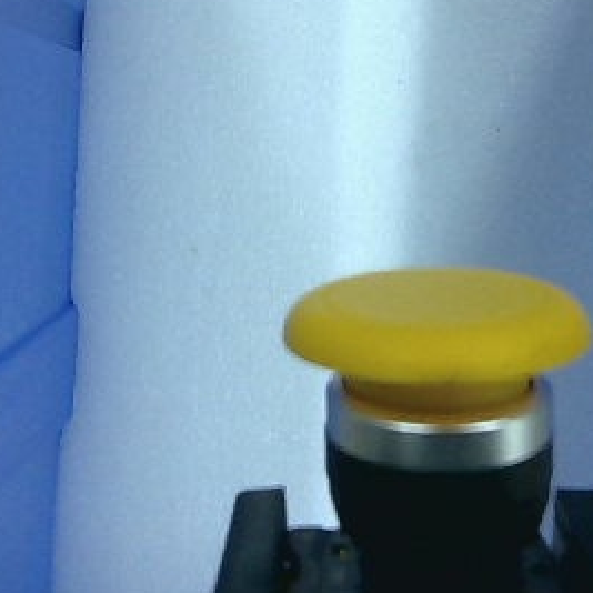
Need the yellow button at pixel 440,345's length.
(A) 43mm
(B) 24mm
(C) 13mm

(A)

What's the range from the camera to the yellow button at pixel 440,345?
(A) 139mm
(B) 227mm

(A)

